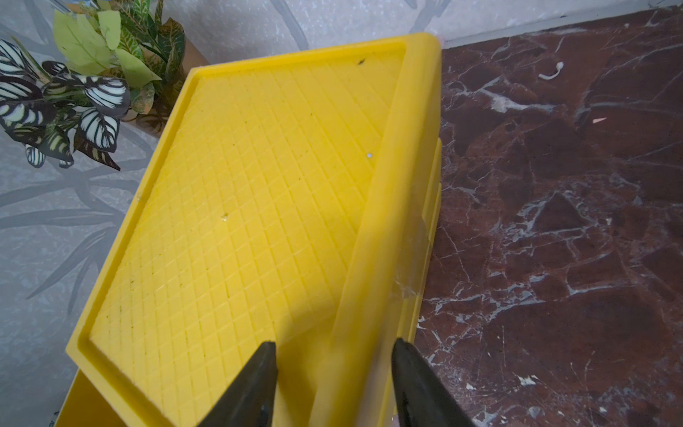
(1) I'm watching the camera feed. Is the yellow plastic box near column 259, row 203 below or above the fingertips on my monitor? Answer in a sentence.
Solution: In the image, the yellow plastic box near column 259, row 203 is above the fingertips.
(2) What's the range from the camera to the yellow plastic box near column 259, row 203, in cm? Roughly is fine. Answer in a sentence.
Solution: From the lens, the yellow plastic box near column 259, row 203 is about 13cm away.
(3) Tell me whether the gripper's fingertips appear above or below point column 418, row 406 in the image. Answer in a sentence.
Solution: The gripper's fingertips appear above point column 418, row 406 in the image.
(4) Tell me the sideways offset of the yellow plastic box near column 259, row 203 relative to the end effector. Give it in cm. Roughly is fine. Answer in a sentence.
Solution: Centering the tool tip on the yellow plastic box near column 259, row 203 calls for a sideways translation of 4cm left.
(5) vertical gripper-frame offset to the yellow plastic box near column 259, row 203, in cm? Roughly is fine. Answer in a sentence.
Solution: To bring the jaws onto the yellow plastic box near column 259, row 203 vertically in the wrist view, the gripper should travel 4cm up.
